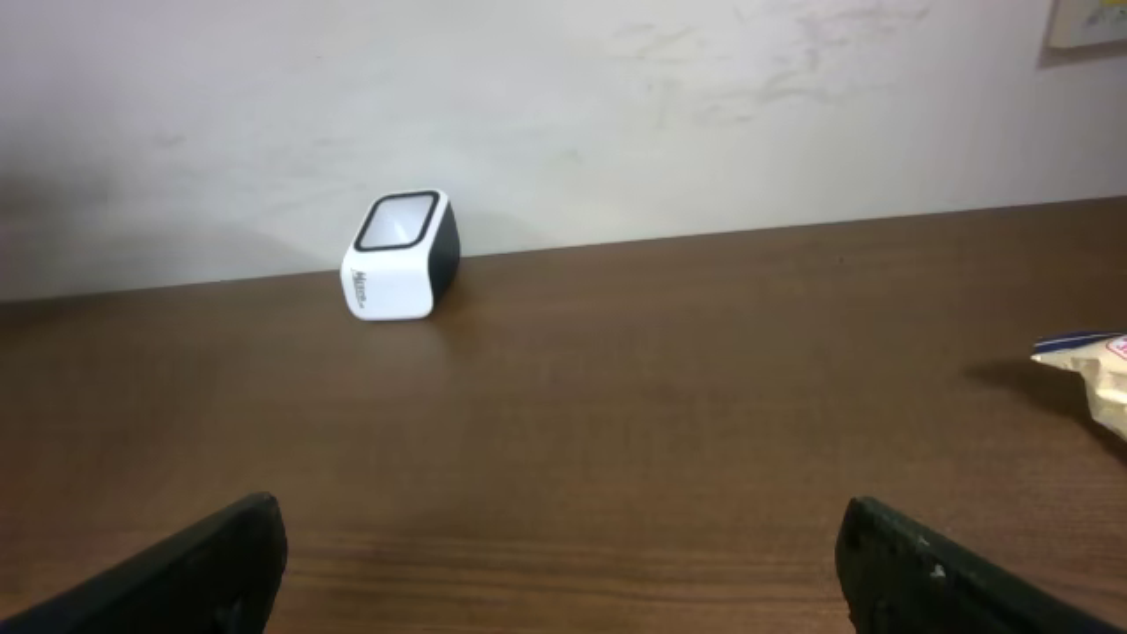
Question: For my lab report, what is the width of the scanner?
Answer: Approximately 11.5 cm

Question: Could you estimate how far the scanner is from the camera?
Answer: Approximately 51.5 cm

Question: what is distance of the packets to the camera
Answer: Approximately 30.1 cm

